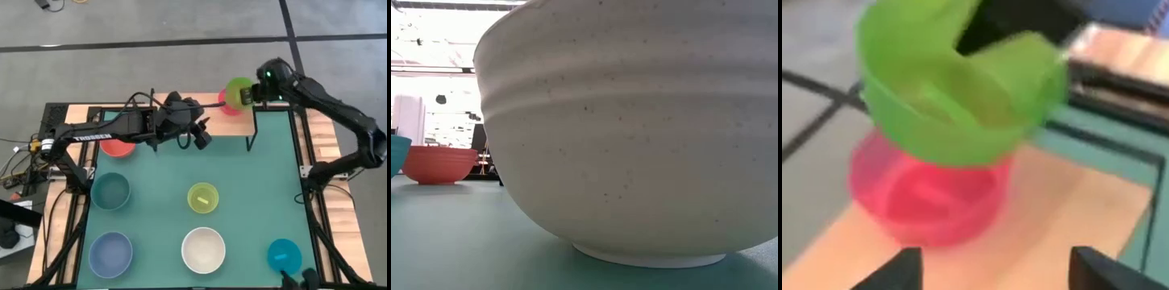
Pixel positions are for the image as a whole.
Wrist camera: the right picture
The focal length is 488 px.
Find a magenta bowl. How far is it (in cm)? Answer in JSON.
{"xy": [925, 196], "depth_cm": 35.4}
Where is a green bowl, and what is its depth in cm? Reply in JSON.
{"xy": [949, 81], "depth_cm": 34.9}
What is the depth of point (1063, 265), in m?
0.315
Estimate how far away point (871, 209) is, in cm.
32.7
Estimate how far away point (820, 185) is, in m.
1.682
